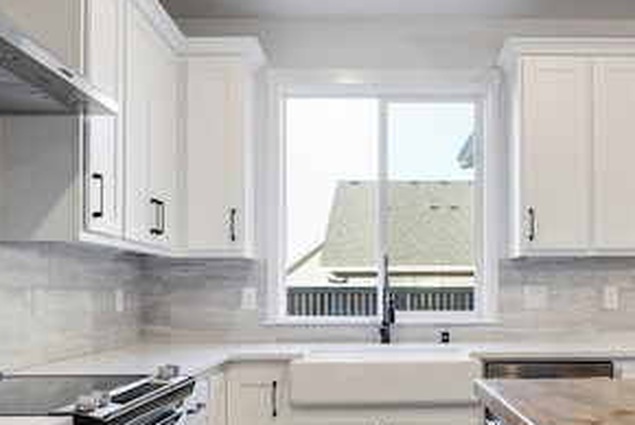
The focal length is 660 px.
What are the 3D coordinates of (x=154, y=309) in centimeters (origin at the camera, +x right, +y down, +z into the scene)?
(-87, 55, 371)

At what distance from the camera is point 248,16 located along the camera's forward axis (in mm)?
3831

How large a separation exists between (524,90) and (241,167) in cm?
146

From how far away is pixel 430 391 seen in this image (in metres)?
2.84

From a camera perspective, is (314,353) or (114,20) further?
(314,353)

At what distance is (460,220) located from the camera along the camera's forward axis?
376cm

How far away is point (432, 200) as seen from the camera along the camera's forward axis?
380 centimetres

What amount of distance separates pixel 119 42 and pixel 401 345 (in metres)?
1.97

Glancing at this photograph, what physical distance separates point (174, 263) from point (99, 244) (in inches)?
46.2

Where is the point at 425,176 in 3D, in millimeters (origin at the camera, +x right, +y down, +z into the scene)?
(635, -194, 3828)

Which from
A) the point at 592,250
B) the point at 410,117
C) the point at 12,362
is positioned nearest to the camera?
the point at 12,362

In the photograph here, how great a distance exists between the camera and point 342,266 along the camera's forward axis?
12.4 feet

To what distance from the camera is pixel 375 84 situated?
148 inches

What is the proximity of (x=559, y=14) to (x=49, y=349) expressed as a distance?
2985 mm

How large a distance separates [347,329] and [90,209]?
167 centimetres

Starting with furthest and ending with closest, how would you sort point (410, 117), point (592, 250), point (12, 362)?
point (410, 117) > point (592, 250) > point (12, 362)

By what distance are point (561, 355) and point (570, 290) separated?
717 mm

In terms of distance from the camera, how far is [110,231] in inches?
102

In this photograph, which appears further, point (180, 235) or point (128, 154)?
point (180, 235)

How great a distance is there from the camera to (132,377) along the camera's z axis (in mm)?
2100

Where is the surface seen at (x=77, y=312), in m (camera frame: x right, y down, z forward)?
(-1.00, 0.44, 2.95)

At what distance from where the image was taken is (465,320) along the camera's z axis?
3.55 m

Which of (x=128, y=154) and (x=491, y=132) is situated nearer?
(x=128, y=154)
